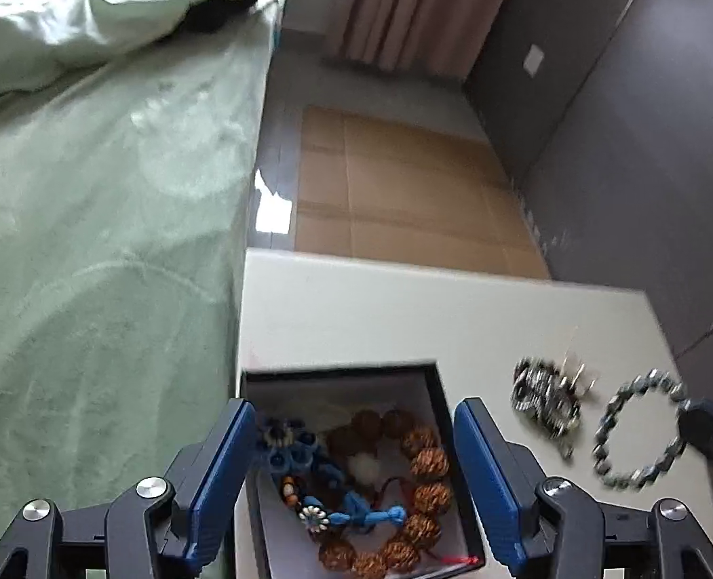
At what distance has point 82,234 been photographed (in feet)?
0.865

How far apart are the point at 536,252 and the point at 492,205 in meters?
0.193

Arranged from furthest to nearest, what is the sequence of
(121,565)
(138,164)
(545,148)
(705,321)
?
(545,148) > (705,321) > (138,164) > (121,565)

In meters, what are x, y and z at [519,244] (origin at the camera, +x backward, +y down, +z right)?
(-1.092, -0.126, 0.452)

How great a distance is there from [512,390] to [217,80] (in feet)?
1.496

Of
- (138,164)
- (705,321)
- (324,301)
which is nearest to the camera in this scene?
(324,301)

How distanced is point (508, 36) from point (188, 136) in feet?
4.491

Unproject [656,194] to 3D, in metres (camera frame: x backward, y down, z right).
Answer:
(-0.705, -0.204, 0.637)

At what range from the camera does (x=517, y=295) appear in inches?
13.62

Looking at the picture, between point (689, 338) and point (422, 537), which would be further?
point (689, 338)

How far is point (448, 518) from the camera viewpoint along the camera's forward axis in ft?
0.588

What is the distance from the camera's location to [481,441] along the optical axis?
93 mm

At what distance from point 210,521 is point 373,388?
6.13 inches

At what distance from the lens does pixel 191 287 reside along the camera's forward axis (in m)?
0.271

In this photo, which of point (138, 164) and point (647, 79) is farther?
point (647, 79)

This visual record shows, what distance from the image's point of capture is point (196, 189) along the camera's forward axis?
0.327 meters

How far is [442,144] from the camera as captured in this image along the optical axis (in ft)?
4.258

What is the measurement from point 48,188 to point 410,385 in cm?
33.0

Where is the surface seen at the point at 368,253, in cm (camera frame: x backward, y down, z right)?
(-92.9, -7.9, 2.6)

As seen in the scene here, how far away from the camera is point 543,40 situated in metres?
1.061

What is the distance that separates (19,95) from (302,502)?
1.755 ft

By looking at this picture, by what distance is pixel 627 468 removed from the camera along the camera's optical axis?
0.270 m

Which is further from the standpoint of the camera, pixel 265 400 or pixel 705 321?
pixel 705 321
